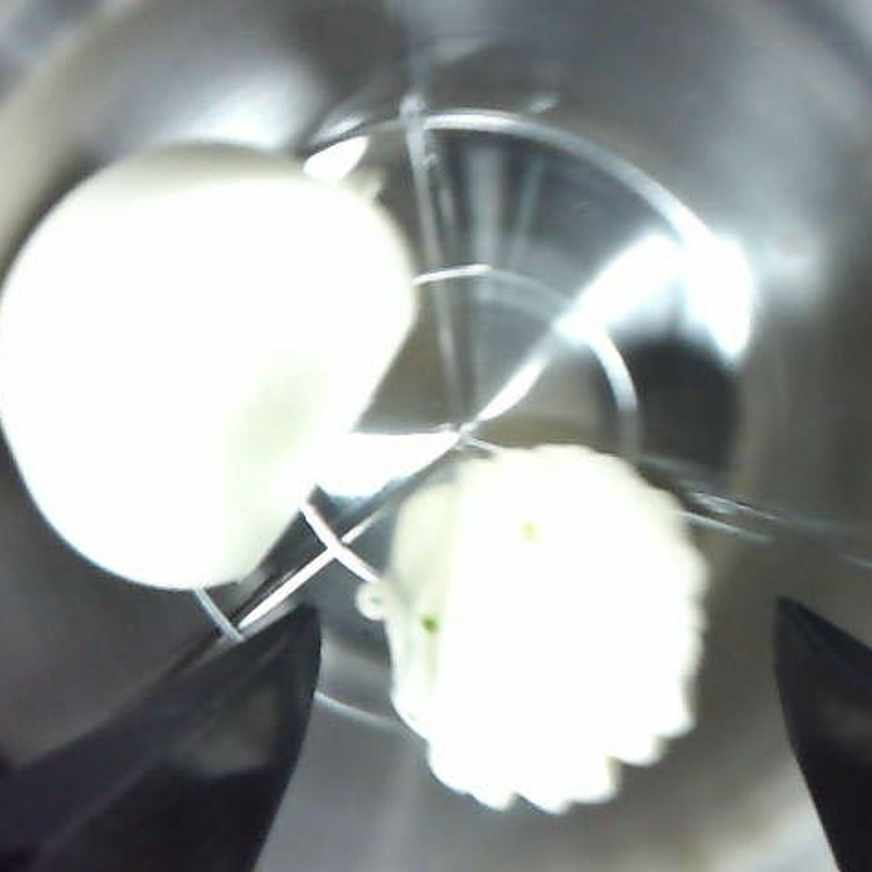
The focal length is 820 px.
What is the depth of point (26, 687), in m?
0.137
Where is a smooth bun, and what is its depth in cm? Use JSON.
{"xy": [195, 363], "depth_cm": 11.5}
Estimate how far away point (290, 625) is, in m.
0.113
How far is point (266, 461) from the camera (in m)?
0.126
